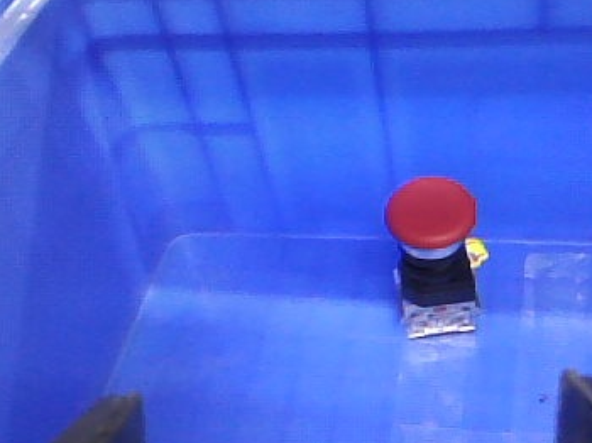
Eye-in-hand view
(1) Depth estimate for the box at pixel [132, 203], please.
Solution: That's 41.1 centimetres.
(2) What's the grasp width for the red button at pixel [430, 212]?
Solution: About 3.7 centimetres across.
